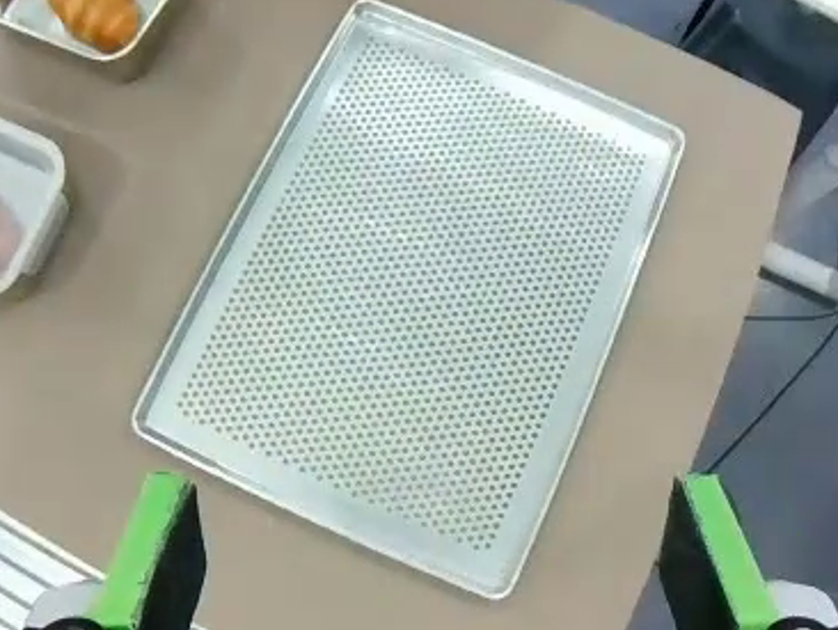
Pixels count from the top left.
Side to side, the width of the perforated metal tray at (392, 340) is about 309 mm.
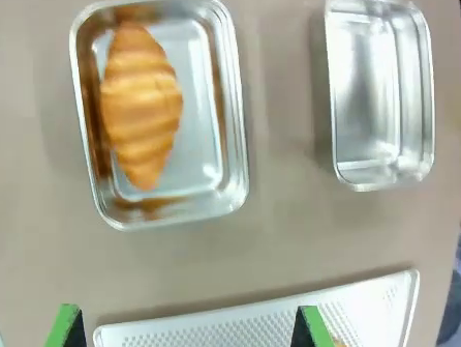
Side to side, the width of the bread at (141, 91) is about 68 mm.
